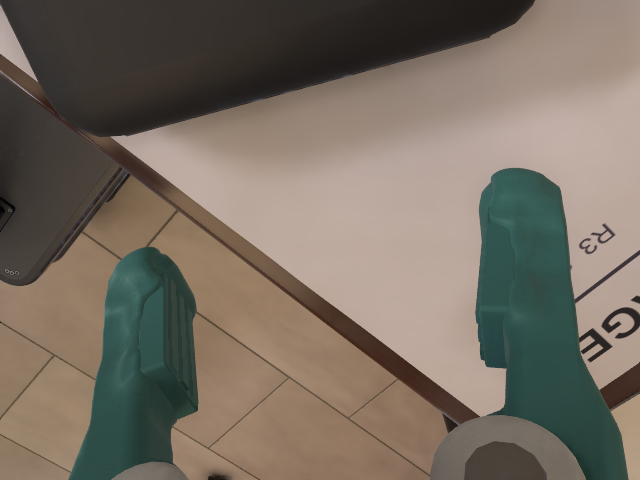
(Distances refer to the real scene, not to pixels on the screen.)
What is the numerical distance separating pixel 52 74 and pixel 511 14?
0.411 feet

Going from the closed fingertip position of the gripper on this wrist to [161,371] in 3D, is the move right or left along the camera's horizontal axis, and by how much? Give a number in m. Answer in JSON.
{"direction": "left", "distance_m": 0.031}

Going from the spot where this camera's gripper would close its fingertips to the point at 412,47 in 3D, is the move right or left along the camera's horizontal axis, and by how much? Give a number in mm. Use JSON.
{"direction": "right", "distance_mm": 24}

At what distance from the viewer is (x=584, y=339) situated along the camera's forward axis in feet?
0.73

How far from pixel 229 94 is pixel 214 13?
0.02 metres

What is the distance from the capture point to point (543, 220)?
96mm

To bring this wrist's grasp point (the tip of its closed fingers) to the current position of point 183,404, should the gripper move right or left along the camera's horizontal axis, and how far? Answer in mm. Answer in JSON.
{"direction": "left", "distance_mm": 29}

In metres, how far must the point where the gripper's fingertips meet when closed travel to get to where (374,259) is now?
0.08

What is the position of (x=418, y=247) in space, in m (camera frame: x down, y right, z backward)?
(0.003, 0.040, -0.202)

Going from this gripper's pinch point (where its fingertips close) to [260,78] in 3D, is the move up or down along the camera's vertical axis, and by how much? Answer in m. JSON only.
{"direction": "up", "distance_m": 0.046}

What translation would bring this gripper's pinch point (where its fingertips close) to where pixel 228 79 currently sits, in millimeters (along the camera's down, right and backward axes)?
(-46, -27, -15)

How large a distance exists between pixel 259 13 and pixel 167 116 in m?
0.04

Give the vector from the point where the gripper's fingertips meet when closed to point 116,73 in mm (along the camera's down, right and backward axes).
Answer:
(-46, -57, -12)

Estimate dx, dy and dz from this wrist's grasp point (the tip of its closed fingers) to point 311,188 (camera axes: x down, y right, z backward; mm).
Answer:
(-21, -5, -68)

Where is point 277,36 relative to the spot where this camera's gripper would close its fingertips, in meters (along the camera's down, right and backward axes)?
(-0.055, -0.013, -0.008)

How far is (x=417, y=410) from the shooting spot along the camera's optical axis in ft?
4.05

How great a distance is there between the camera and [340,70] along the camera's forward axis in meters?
0.14

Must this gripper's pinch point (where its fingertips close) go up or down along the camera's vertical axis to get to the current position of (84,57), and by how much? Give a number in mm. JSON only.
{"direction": "up", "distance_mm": 50}

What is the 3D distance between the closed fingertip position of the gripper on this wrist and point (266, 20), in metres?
0.06

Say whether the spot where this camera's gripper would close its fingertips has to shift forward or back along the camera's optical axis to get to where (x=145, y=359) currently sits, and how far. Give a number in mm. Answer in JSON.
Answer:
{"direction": "back", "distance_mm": 28}
